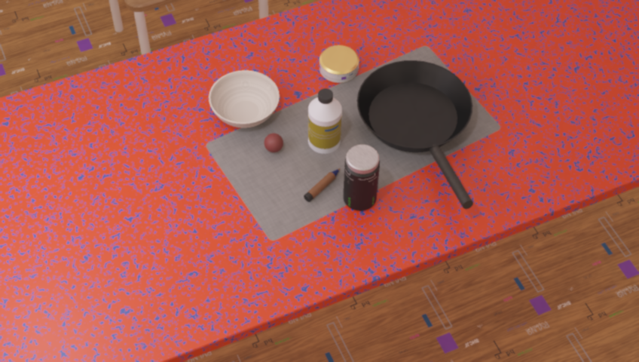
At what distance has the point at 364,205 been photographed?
6.659 feet

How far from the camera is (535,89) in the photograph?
2245mm

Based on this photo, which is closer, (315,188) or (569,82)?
(315,188)

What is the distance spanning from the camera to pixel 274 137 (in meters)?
2.107

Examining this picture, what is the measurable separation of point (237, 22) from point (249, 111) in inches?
55.57

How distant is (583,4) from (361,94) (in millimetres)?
609

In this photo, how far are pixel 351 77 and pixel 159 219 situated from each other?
1.731 feet

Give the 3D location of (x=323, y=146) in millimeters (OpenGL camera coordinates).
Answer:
(8, 70, -2116)

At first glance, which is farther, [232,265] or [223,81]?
[223,81]

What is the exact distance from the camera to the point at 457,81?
2.203 meters

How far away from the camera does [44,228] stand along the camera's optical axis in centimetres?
201.8

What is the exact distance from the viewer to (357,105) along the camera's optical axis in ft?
7.062

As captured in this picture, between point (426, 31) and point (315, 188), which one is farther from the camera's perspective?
point (426, 31)

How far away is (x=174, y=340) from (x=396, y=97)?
0.718 meters

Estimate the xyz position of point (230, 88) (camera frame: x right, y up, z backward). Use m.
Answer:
(-0.188, 0.196, -2.208)

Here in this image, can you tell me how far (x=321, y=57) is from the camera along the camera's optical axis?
7.370 ft

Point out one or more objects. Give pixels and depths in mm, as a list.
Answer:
- ball [273, 142]: 2105 mm
- bottle [325, 122]: 2055 mm

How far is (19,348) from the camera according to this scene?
186.5 cm
